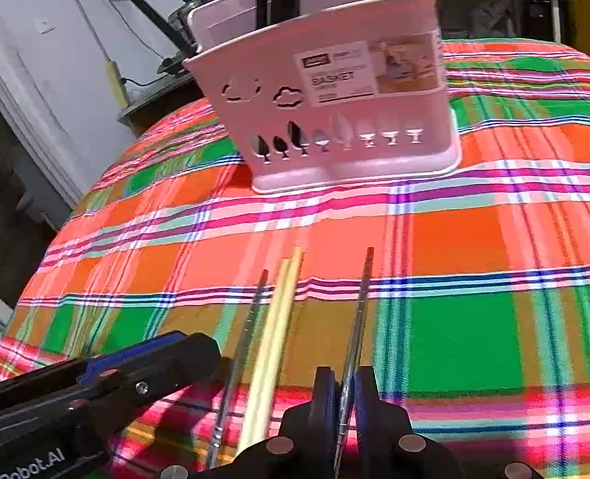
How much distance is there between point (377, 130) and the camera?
0.19 meters

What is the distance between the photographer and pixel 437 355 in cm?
11.3

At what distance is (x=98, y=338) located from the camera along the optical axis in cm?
20.7

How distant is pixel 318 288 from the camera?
158mm

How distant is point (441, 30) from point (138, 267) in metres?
1.51

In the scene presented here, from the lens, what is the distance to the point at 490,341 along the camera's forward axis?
0.11 metres

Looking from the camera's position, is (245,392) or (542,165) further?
(542,165)

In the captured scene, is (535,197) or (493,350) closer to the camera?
(493,350)

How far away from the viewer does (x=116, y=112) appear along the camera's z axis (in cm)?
126.0

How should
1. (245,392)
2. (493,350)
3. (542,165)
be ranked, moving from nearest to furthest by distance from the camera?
(493,350) < (245,392) < (542,165)

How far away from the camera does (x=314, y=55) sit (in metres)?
0.16

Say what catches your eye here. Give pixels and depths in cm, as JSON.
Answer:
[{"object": "pink basket", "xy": [337, 104], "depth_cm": 17.9}, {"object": "dark chopstick", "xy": [363, 298], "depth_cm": 14.5}, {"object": "gripped stick", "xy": [244, 347], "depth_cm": 15.2}]

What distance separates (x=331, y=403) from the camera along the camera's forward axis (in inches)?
3.56

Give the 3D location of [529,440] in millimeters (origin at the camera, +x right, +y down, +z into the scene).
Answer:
(76, 64, 77)

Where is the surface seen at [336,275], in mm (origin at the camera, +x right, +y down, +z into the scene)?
(20, 17, 160)

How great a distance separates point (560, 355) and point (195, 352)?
14.2 cm

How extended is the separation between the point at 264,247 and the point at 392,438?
0.14 metres

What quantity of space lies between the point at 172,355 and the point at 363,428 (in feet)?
0.26
